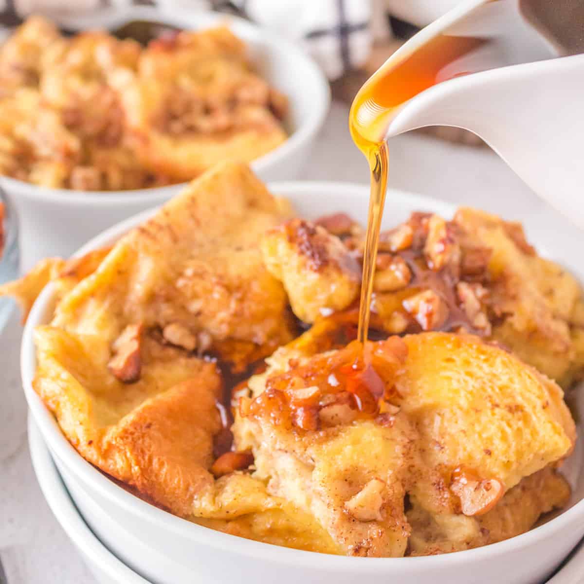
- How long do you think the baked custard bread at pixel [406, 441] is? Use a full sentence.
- The actual length of the baked custard bread at pixel [406, 441] is close to 72 mm.
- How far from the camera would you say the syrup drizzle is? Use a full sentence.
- From the lens, the syrup drizzle is about 249 mm away.
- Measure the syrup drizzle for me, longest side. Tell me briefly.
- At its longest, the syrup drizzle measures roughly 64 mm.
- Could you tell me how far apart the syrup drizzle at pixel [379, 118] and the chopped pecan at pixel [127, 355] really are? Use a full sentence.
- Taking depth into account, the syrup drizzle at pixel [379, 118] and the chopped pecan at pixel [127, 355] are 81 mm apart.
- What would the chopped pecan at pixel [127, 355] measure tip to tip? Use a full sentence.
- The physical length of the chopped pecan at pixel [127, 355] comes to roughly 13 mm.
